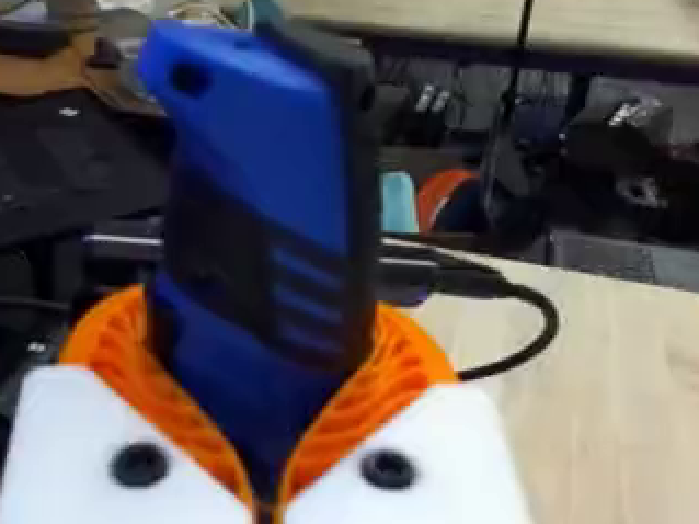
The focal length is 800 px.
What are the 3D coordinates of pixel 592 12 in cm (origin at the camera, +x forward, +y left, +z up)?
(199.5, -57.3, 59.9)

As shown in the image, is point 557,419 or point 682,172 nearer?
point 557,419

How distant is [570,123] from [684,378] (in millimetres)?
1441

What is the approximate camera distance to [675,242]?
81.45 inches

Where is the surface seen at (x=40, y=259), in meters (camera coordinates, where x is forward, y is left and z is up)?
(0.892, 0.357, 0.002)

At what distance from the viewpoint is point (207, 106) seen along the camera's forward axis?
0.144 metres

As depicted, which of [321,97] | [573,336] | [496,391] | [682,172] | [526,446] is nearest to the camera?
[321,97]

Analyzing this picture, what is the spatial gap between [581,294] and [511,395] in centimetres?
19.5

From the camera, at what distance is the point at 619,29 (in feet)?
6.130

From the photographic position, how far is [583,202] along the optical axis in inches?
80.72

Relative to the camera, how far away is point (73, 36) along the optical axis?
161.6 cm

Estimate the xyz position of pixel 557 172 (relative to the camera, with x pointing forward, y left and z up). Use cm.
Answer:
(212.6, -52.2, 23.0)

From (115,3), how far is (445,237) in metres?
0.801

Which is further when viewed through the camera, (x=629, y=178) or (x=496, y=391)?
(x=629, y=178)

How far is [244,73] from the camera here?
140mm

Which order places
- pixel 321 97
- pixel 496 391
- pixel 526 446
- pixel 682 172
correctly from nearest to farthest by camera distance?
pixel 321 97, pixel 526 446, pixel 496 391, pixel 682 172

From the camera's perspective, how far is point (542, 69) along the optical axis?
5.969 ft

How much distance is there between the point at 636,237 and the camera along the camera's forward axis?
197.3 cm

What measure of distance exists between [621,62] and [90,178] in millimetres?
1270

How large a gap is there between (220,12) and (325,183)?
1370 millimetres

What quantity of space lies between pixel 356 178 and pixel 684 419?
2.053ft

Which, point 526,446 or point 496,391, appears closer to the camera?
point 526,446

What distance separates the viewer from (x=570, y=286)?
858mm
